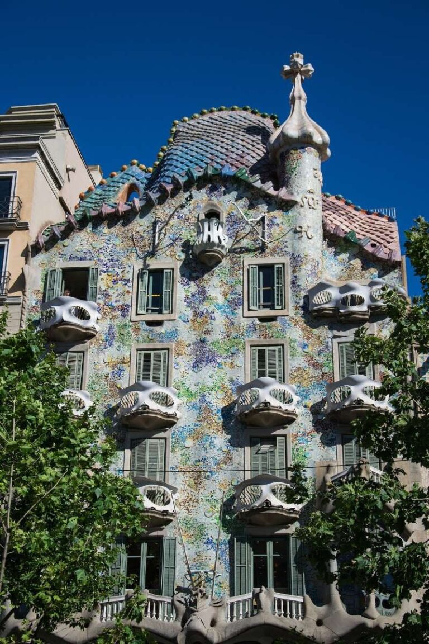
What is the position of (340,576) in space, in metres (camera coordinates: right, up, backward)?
(2.68, -5.39, -22.45)

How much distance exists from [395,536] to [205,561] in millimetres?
8048

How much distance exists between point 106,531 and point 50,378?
14.5ft

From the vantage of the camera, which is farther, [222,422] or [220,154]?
[220,154]

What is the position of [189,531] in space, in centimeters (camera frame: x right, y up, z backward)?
(-70, -586, -2962)

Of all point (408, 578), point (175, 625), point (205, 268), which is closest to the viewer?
point (408, 578)

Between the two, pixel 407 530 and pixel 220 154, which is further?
pixel 220 154

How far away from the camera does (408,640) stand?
2136 cm

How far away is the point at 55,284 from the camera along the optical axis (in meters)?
33.8

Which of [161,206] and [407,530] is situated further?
[161,206]

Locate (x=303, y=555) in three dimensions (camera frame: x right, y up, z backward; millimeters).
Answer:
(2408, -6357, -28750)

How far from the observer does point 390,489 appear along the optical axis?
22.8m

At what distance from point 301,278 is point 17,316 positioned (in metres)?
9.02

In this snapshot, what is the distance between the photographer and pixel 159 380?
31.9m

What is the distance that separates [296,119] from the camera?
35406 millimetres

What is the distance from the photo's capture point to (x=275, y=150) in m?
35.3

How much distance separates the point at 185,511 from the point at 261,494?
2.37 m

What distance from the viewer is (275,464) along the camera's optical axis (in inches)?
1190

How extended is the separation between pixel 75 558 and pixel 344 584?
6.22 m

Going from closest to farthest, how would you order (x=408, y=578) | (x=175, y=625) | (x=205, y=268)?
(x=408, y=578)
(x=175, y=625)
(x=205, y=268)

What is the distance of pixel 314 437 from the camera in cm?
3044

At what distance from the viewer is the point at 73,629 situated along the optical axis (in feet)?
91.0

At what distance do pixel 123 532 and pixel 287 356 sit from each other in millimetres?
8937
